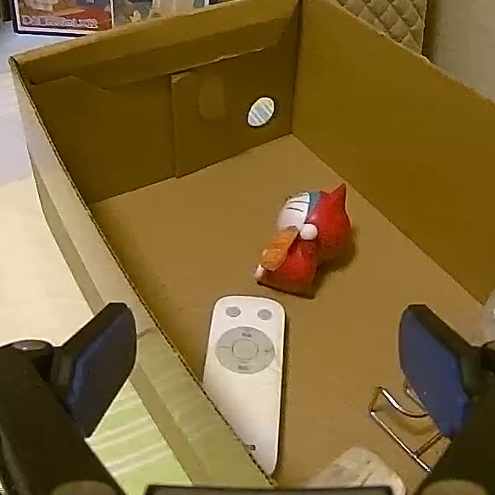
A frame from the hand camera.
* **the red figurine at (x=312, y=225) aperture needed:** 42 millimetres
